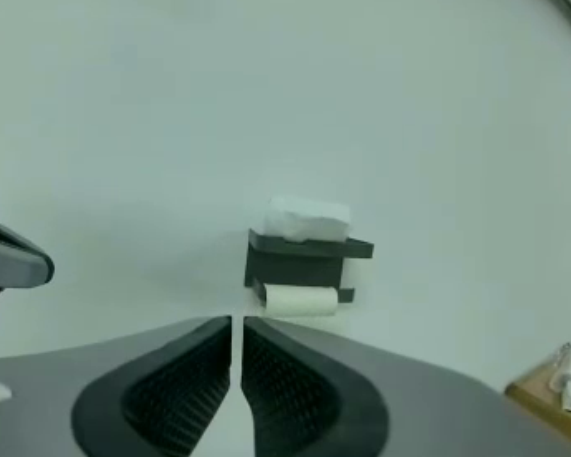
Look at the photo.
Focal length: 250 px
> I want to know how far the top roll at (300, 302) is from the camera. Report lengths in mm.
Estimated at 330 mm.
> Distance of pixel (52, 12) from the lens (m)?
About 0.249 m.
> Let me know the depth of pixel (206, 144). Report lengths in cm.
34.4 cm or so.
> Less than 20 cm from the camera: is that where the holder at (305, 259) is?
No.
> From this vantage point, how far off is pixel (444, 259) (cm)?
About 44.9 cm.
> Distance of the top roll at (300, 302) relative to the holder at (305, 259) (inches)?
About 2.6 in apart.
